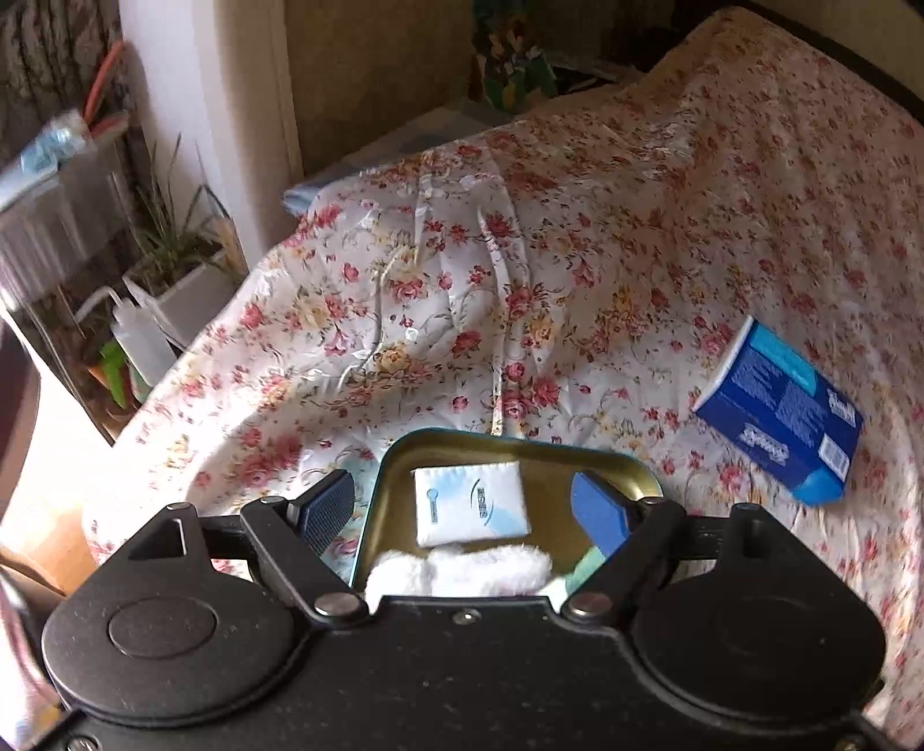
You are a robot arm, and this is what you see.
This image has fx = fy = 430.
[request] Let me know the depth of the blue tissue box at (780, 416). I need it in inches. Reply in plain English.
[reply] Looking through the camera, the blue tissue box at (780, 416) is about 10.8 in away.
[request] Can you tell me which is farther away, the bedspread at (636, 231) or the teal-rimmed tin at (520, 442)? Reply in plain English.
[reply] In this photo, of the bedspread at (636, 231) and the teal-rimmed tin at (520, 442), the more distant one is the bedspread.
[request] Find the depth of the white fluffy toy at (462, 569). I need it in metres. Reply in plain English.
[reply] The white fluffy toy at (462, 569) lies at roughly 0.229 m from the camera.
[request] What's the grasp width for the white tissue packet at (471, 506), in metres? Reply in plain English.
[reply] From the image, the width of the white tissue packet at (471, 506) is estimated at 0.072 m.
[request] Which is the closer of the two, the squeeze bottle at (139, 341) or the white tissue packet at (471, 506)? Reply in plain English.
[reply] Of the two, the squeeze bottle at (139, 341) and the white tissue packet at (471, 506), the one nearest the camera is the white tissue packet.
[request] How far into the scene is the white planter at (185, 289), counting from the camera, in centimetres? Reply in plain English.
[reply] The estimated depth of the white planter at (185, 289) from the camera is 43.8 cm.
